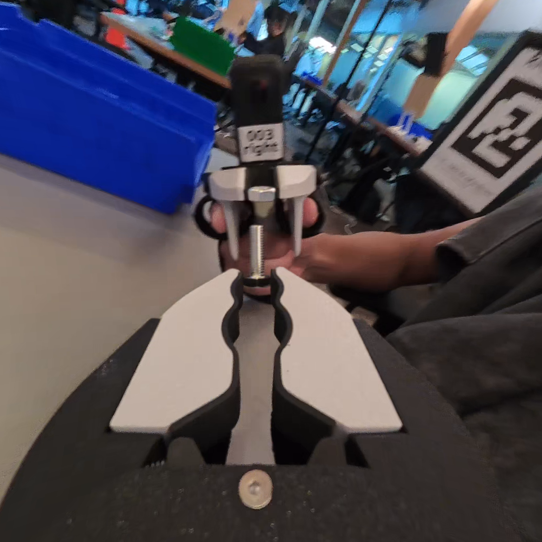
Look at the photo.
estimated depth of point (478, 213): 0.641 metres
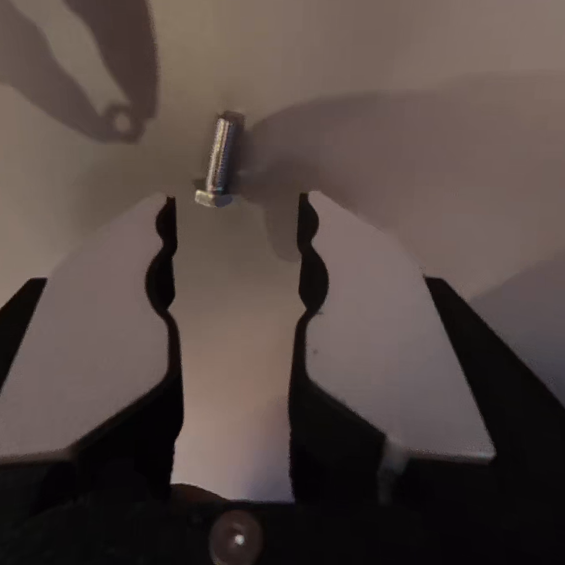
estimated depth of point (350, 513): 0.056 metres
